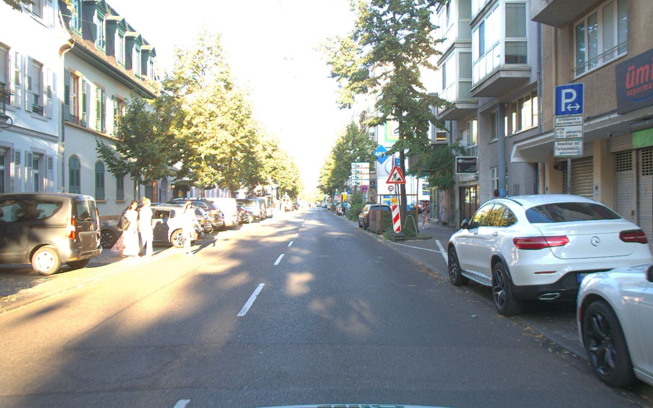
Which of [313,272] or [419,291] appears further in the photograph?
[313,272]

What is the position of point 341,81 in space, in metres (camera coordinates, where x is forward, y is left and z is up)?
(23.72, -0.42, 4.92)

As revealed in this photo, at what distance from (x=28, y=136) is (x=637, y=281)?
23978 mm

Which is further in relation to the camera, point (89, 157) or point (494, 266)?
point (89, 157)

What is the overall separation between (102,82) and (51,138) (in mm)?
7301

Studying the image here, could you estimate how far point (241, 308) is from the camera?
7.98 meters

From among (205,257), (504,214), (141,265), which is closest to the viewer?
(504,214)

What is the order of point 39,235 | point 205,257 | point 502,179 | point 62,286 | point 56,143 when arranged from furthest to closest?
point 56,143, point 502,179, point 205,257, point 39,235, point 62,286

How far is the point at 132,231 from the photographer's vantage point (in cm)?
1598

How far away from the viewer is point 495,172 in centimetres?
2547

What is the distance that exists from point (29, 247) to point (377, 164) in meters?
59.0

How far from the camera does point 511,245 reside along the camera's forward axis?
7.51 m

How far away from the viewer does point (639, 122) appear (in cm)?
1142

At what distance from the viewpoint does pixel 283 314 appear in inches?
294

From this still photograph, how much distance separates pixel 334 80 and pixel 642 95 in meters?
15.3

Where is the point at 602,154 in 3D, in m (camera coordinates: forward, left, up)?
(14.88, -7.34, 1.19)

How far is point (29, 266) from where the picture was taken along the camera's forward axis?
11.9 meters

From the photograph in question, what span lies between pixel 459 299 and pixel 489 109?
1759 centimetres

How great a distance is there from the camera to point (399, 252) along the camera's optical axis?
17.6 m

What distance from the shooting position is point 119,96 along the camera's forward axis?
33.6 m

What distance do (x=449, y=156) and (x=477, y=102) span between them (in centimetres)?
429

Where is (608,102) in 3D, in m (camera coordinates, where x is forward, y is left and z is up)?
(14.51, -7.31, 2.48)

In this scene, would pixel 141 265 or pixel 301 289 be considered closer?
pixel 301 289
